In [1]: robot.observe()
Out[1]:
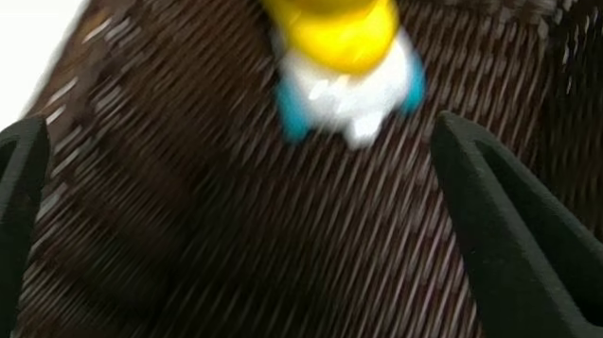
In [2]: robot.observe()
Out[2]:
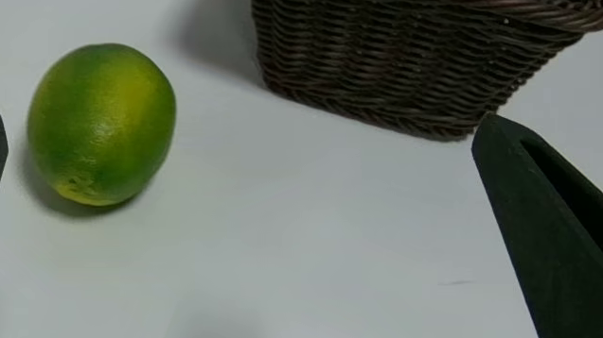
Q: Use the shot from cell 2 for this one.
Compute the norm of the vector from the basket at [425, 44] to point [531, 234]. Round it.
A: 23 cm.
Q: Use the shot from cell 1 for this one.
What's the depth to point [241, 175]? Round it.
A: 28 cm.
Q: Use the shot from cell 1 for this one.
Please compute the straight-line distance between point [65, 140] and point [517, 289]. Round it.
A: 13 cm.
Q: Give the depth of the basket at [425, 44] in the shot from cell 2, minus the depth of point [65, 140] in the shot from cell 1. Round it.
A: 16 cm.
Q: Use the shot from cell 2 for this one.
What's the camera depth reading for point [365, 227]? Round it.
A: 32 cm.
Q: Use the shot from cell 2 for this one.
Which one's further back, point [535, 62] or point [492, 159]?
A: Point [535, 62].
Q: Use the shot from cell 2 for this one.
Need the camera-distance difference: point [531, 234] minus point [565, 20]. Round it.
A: -19 cm.
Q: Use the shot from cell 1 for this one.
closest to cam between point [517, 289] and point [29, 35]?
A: Point [517, 289].
